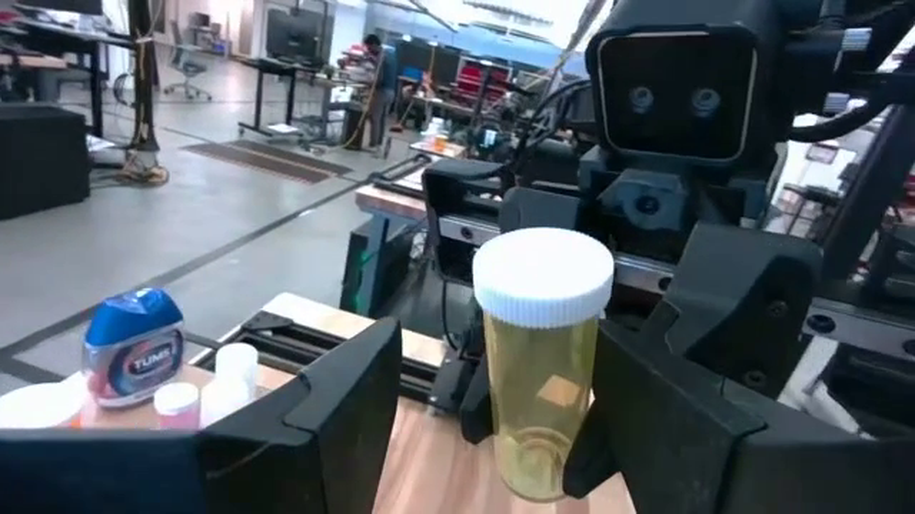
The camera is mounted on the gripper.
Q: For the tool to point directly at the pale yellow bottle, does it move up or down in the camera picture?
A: Up
